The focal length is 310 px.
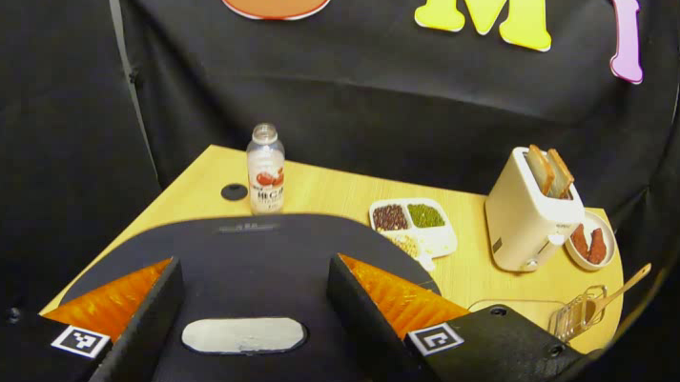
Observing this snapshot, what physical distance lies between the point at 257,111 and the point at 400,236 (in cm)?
44.6

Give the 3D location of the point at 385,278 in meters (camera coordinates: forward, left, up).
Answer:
(0.136, -0.023, -0.046)

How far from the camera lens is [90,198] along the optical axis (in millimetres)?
664

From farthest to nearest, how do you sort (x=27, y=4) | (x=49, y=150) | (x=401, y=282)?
(x=49, y=150) → (x=27, y=4) → (x=401, y=282)

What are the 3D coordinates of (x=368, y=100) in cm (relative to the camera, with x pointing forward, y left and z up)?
(62.2, -6.7, 21.3)

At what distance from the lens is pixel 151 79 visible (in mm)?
662

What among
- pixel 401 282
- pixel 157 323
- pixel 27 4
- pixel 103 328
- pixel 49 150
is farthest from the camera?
pixel 49 150

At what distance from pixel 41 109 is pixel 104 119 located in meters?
0.198

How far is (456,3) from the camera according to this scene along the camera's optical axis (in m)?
0.478

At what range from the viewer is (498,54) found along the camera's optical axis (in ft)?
1.736

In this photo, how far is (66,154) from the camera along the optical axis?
54.4 centimetres

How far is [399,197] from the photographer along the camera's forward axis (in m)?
0.588

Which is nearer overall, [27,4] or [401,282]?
[401,282]

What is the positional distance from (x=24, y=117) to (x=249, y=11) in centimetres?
61.9

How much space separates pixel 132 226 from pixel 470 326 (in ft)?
1.772

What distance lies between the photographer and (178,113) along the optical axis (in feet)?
2.356

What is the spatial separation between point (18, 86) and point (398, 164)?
93.1 centimetres

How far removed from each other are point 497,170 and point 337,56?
1.645 ft

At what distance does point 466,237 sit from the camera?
1.684 feet

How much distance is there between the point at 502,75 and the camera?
555 mm

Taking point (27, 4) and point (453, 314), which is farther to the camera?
point (27, 4)

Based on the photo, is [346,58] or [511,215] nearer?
[511,215]

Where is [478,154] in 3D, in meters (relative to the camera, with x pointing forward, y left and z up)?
(0.681, -0.339, 0.081)
